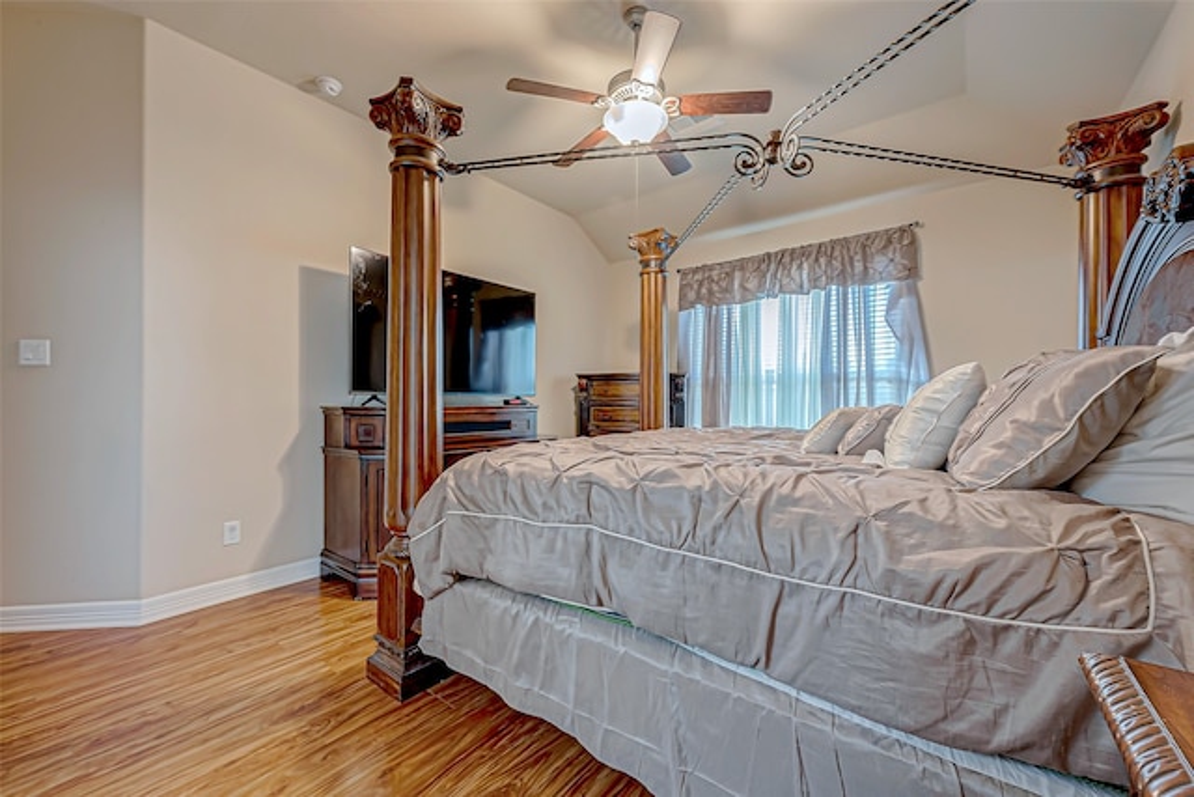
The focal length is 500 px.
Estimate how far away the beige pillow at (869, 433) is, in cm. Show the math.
Endpoints: (838, 453), (900, 407)
Actual size ≈ 27.5 cm
Size in the image = √((900 - 838)² + (453 - 407)²) = 77 px
Depth = focal length · actual size / size in the image = 500 · 27.5 / 77 = 178.6 cm
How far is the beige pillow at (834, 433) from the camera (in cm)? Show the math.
Endpoints: (801, 449), (868, 409)
Actual size ≈ 29.8 cm
Size in the image = √((868 - 801)² + (449 - 409)²) = 78 px
Depth = focal length · actual size / size in the image = 500 · 29.8 / 78 = 191.0 cm
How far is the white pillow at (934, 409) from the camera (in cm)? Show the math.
Endpoints: (960, 364), (904, 468)
Actual size ≈ 32.6 cm
Size in the image = √((960 - 904)² + (468 - 364)²) = 118 px
Depth = focal length · actual size / size in the image = 500 · 32.6 / 118 = 138.1 cm
